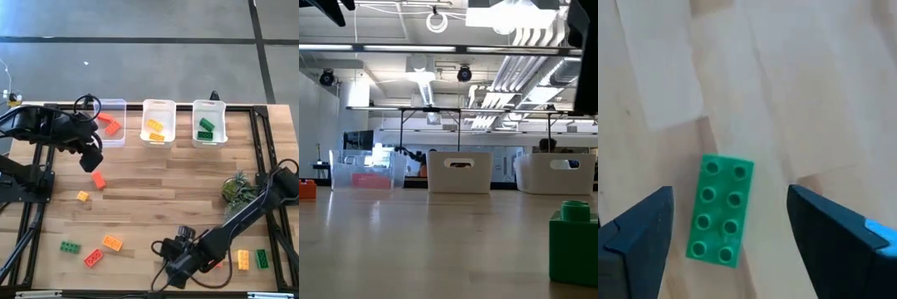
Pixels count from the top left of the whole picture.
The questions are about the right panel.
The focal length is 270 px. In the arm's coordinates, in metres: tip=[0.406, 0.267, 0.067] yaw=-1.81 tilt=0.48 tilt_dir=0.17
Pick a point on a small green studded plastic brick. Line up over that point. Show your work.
Small green studded plastic brick: at (719, 210)
Where the gripper would land: (743, 188)
Error right in the image: about -0.013 m
Error up in the image: about -0.013 m
Image right, in the arm's axes = (cos(yaw), sin(yaw)) = (cos(-1.81), sin(-1.81)) = (-0.237, -0.972)
Image up, in the arm's axes = (-sin(yaw), cos(yaw)) = (0.972, -0.237)
Move = error right * image right + error up * image up = -0.013 * (-0.237, -0.972) + (-0.013) * (0.972, -0.237) = (-0.010, 0.016) m
New position = tip + move = (0.406, 0.267) + (-0.010, 0.016) = (0.396, 0.283) m
Length of the move = sqrt((-0.010)^2 + 0.016^2) = 0.019 m
Lined up already (within 0.02 m)? 0.019 < 0.02, so yes
